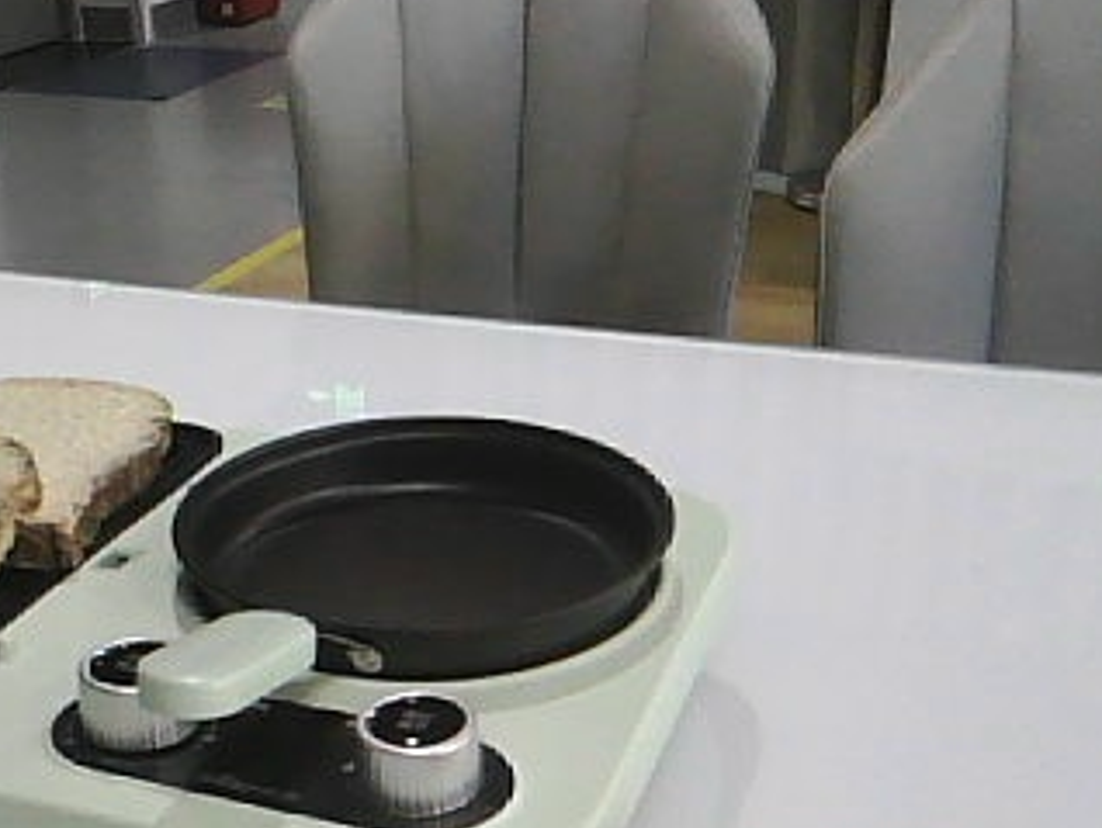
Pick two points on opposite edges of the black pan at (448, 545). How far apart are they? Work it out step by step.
Real span ≈ 15.5 cm
Edges: (178, 549), (663, 549)
Span in pixels = 663 − 178 = 485 px
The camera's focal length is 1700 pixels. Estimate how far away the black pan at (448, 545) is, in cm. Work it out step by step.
Distance = focal length × real span / span in pixels = 1700 × 15.5 / 485 = 54.3 cm
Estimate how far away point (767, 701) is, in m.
0.592
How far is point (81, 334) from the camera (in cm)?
97.7
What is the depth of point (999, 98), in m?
1.247
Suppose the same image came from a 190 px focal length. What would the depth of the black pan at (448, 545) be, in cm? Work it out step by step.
Distance = focal length × real span / span in pixels = 190 × 15.5 / 485 = 6.1 cm
